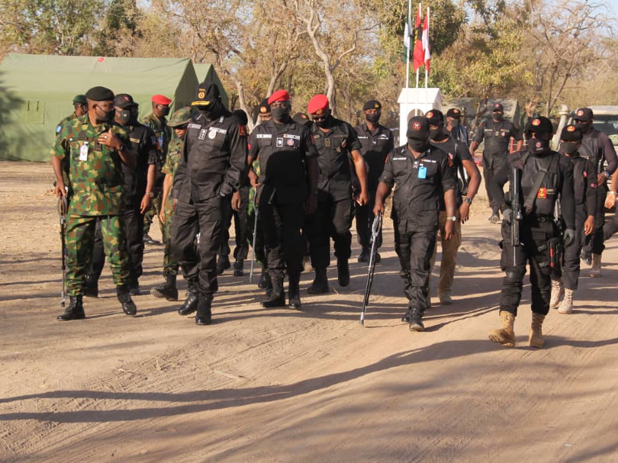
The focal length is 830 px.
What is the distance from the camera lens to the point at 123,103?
29.0ft

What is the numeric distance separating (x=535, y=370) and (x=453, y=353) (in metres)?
0.69

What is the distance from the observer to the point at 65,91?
3003 centimetres

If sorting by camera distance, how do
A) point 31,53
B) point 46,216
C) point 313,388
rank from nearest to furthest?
point 313,388
point 46,216
point 31,53

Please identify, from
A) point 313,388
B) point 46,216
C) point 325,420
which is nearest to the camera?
point 325,420

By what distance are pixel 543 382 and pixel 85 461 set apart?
139 inches

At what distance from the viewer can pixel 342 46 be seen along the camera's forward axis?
3123cm

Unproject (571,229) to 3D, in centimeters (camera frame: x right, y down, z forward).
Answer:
(222, -1, 703)

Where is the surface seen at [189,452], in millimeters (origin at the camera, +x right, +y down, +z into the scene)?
(-693, 1283, 4819)

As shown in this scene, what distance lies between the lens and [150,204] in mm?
8519

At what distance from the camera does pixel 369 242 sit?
11.3m

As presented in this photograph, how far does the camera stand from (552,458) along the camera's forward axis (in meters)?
4.92

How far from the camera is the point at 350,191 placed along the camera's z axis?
9527 millimetres

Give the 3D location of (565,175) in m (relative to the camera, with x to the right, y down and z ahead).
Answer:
(2.20, -0.48, 7.16)

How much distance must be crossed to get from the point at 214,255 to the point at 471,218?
433 inches

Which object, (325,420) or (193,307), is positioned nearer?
(325,420)

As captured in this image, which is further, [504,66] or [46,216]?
[504,66]

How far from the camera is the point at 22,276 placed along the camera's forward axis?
389 inches

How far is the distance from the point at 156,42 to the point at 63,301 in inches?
1473

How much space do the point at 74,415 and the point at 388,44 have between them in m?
37.9

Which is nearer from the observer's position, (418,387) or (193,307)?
(418,387)

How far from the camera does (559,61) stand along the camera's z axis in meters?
45.4

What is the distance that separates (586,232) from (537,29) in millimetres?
39936
